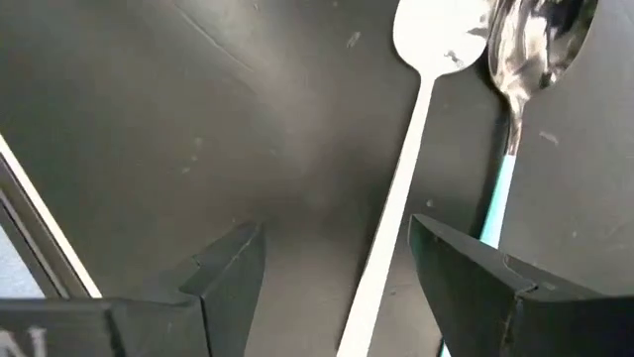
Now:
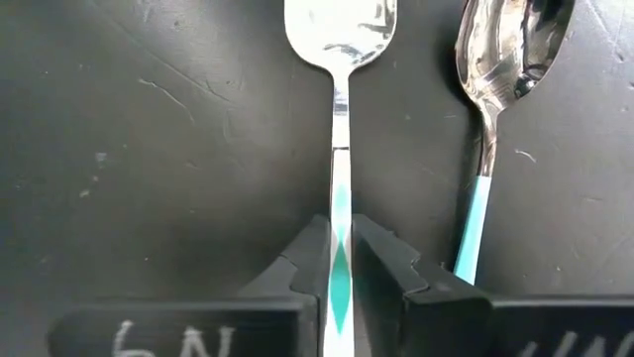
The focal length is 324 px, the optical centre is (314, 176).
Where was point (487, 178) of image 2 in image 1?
[513, 157]
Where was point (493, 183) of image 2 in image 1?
[518, 160]
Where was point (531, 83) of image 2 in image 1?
[553, 78]
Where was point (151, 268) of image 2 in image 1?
[243, 221]
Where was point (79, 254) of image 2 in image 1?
[191, 209]
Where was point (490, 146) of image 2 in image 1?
[517, 129]
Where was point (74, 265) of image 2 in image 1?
[188, 217]
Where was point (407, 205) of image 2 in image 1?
[444, 178]
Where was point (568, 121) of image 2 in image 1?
[588, 109]
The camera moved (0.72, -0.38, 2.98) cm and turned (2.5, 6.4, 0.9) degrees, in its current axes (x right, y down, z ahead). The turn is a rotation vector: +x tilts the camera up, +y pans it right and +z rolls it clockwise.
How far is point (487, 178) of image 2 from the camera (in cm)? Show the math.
Match in image 1: (513, 157)
Lens distortion: small
With the camera's turn undone = (513, 157) rotated by (-2.5, -6.4, -0.9) degrees = (466, 169)
Parallax in x = 466 - 487 = -21 px
Pixels from centre = 466 - 314 = 152 px
Depth = (focal length × move right - pixels from centre × move ahead) / parallax = (324 × 0.72 - 152 × 2.98) / (-21) = (233.28 - 452.96) / (-21) = -219.68 / (-21) = 10.5 cm
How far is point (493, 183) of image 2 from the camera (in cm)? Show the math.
Match in image 1: (518, 160)
Lens distortion: small
With the camera's turn undone = (518, 160) rotated by (-2.5, -6.4, -0.9) degrees = (470, 172)
Parallax in x = 470 - 493 = -23 px
Pixels from centre = 470 - 314 = 156 px
Depth = (focal length × move right - pixels from centre × move ahead) / parallax = (324 × 0.72 - 156 × 2.98) / (-23) = (233.28 - 464.88) / (-23) = -231.6 / (-23) = 10.1 cm
